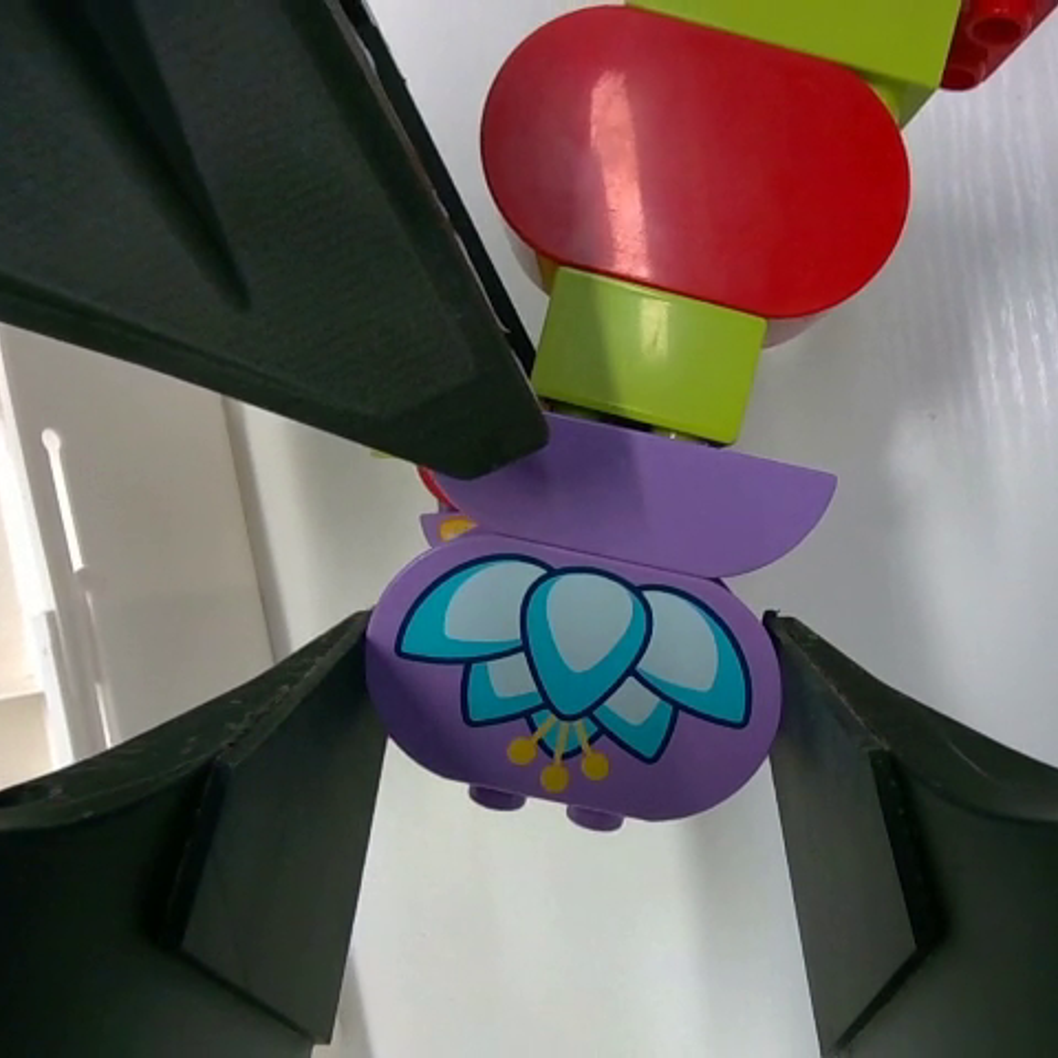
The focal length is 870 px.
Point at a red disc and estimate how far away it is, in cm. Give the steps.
Position in the image: (675, 155)
Endpoints: (486, 106), (905, 217)
Apparent size = √((905 - 486)² + (217 - 106)²) = 433 px
True size ≈ 6.2 cm
Distance = focal length × true size / apparent size = 870 × 6.2 / 433 = 12.5 cm
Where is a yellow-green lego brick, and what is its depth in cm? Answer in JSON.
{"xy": [884, 38], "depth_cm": 12.3}
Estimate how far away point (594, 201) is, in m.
0.123
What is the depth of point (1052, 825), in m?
0.052
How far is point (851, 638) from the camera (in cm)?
25.7
